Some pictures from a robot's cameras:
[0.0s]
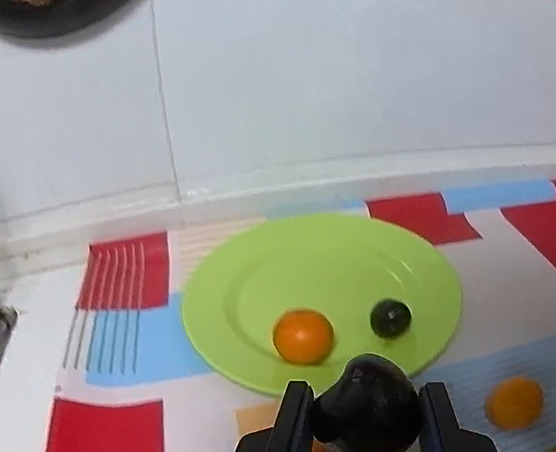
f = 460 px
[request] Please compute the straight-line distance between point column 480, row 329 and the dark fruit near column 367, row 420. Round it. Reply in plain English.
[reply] Around 26 cm.
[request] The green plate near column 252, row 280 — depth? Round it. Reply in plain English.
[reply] Its depth is about 39 cm.
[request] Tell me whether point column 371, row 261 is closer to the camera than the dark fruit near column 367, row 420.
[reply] no
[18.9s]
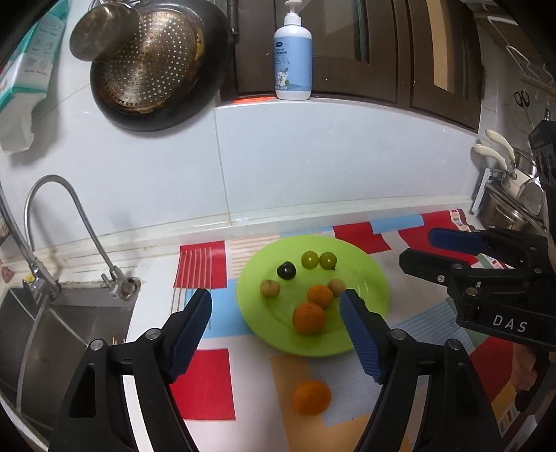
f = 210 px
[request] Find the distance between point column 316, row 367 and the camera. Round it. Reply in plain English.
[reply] Point column 316, row 367 sits about 21 cm away.
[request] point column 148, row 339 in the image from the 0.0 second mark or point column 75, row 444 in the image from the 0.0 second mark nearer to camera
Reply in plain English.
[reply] point column 75, row 444 in the image from the 0.0 second mark
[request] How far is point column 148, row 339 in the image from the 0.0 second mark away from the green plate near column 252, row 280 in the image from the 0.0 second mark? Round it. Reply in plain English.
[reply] Approximately 10 cm.
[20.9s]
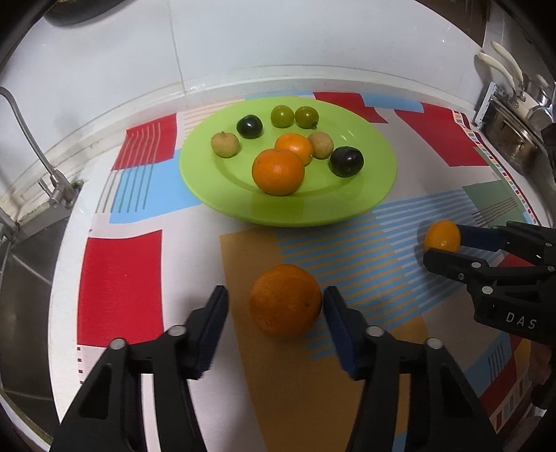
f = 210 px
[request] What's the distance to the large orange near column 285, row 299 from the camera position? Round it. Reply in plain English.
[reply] About 10 cm from the camera.
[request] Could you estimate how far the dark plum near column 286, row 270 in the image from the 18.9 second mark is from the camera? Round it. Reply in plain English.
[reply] Somewhere near 31 cm.
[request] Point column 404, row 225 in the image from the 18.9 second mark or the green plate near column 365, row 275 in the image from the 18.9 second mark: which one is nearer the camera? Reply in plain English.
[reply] The green plate near column 365, row 275 in the image from the 18.9 second mark is closer.
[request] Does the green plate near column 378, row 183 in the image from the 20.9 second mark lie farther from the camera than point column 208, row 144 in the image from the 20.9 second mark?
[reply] no
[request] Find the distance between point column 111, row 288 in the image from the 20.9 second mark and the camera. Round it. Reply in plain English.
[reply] I'd estimate 13 cm.
